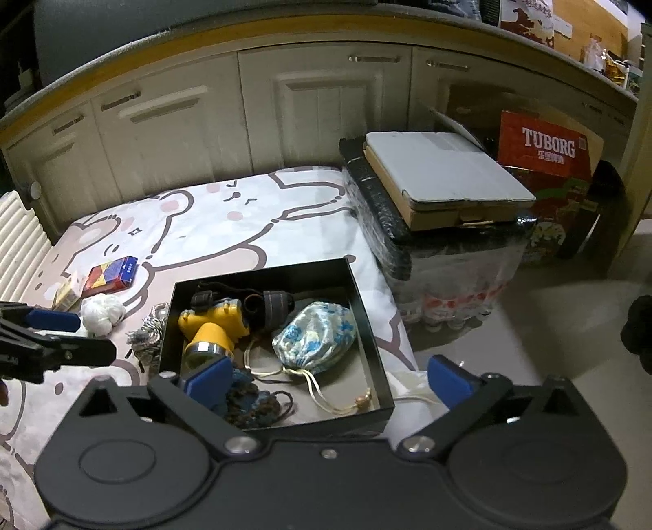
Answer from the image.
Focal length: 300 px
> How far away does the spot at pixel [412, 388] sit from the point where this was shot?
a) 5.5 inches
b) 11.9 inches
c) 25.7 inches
b)
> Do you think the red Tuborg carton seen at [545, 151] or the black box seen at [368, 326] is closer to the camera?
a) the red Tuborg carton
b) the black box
b)
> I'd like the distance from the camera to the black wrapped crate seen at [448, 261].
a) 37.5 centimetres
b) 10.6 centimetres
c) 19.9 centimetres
a)
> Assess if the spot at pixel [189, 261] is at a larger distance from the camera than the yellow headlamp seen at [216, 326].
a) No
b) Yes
b)
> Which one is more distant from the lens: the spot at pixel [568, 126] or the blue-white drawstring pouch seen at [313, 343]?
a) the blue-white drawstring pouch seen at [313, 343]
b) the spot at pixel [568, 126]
b)
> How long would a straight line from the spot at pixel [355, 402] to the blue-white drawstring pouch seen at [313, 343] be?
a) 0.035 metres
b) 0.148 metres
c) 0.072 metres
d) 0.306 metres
c)
